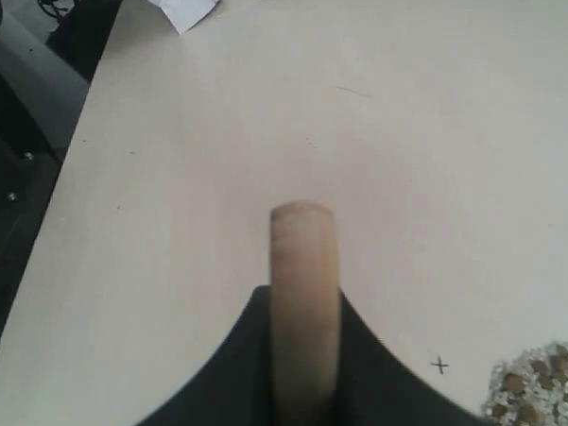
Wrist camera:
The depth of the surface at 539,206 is 12.7 in.
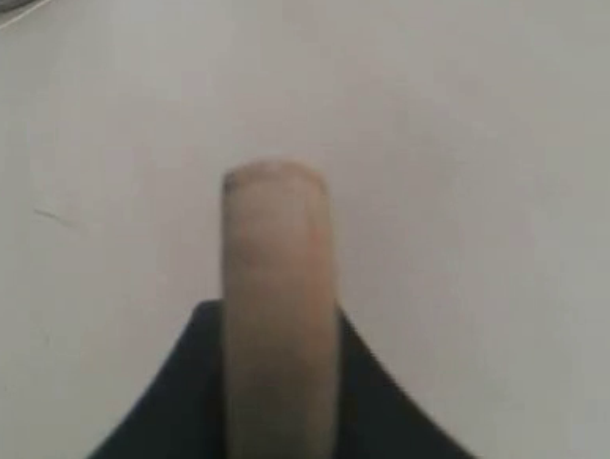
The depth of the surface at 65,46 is 26.7 in.
